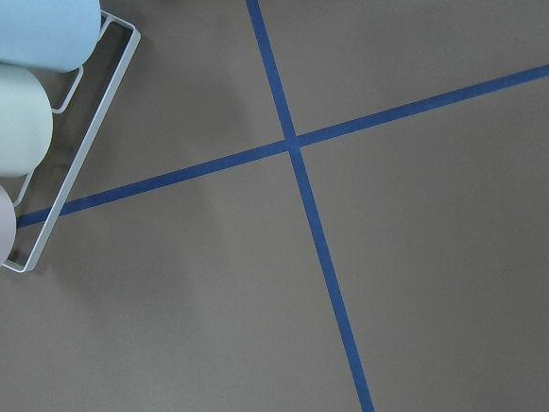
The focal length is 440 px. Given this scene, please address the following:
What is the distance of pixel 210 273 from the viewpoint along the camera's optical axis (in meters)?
0.385

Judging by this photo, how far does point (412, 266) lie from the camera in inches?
14.99

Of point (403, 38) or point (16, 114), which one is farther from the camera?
point (403, 38)

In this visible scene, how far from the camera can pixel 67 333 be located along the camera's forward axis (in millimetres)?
387

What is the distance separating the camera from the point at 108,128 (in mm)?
389

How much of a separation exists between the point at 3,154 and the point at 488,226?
0.377 metres

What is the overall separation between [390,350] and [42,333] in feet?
1.010

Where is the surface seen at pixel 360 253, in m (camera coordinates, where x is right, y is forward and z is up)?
(0.075, 0.382, -0.042)

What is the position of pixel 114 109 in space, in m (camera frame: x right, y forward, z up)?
(-0.141, 0.389, 0.085)

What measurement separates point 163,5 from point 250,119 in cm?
12.7

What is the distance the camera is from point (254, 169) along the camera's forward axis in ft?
1.264

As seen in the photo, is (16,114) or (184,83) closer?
(16,114)

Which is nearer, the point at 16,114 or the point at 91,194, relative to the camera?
the point at 16,114

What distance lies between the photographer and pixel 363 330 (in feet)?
1.251

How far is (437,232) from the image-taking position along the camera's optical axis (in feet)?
1.249

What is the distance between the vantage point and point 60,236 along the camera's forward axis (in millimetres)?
388

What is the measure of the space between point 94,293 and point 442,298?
0.306m

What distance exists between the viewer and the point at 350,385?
1.249 feet

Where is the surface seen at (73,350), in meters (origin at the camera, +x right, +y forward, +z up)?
(-0.178, 0.387, -0.128)

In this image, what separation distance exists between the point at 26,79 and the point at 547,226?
1.382 feet

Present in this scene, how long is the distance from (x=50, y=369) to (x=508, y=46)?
0.492 m
